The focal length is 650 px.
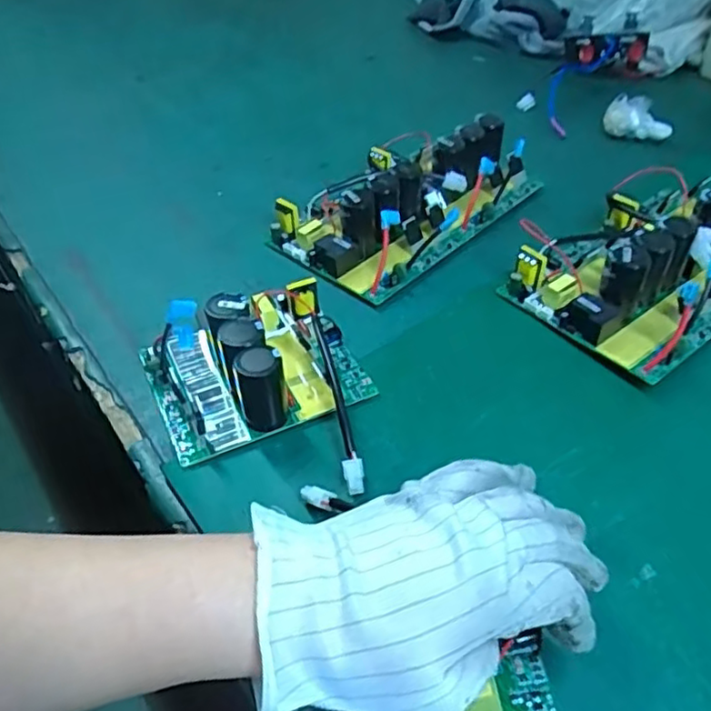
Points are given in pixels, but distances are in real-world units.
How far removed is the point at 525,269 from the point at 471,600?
12.39 inches

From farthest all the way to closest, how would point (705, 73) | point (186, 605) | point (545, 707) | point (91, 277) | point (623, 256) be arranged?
point (705, 73) > point (91, 277) > point (623, 256) > point (545, 707) > point (186, 605)

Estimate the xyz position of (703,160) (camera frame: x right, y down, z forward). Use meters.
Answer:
(0.361, -0.202, 0.669)

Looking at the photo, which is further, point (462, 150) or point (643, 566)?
point (462, 150)

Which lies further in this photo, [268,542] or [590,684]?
[590,684]

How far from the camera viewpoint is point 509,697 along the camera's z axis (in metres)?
0.301

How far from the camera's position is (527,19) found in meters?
0.873

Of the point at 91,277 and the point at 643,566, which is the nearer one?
the point at 643,566

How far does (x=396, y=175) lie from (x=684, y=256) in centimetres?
23.7

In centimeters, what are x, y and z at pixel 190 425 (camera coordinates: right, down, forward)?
(-10.8, 4.5, 42.2)

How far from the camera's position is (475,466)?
0.306 metres

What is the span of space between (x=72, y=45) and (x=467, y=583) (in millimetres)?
1102

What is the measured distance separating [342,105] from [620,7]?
1.348ft

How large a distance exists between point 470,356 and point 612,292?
10.9 cm

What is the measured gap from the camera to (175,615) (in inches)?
8.82

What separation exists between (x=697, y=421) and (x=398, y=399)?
19.3 centimetres

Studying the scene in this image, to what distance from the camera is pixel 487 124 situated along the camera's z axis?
24.48 inches

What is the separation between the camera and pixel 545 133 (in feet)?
2.347

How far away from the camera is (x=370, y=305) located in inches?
20.30

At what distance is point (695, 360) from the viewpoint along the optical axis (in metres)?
0.452

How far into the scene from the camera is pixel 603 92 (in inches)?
30.22

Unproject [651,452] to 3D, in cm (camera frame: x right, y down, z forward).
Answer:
(18.4, 6.0, 40.2)

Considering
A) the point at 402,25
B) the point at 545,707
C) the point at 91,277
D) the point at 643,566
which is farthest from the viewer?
the point at 402,25
